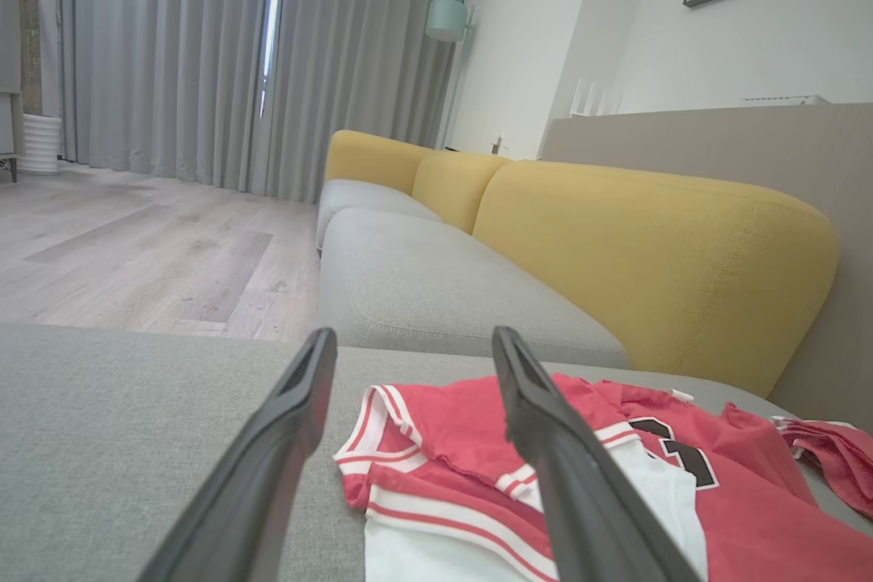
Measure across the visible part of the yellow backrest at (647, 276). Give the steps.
Real span ≈ 41.1 cm
Edges: (630, 359), (670, 175)
Span in the image = √((670 - 630)² + (359 - 175)²) = 188 px
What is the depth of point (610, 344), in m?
0.779
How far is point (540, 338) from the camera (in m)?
0.726
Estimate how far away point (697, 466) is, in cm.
31.0
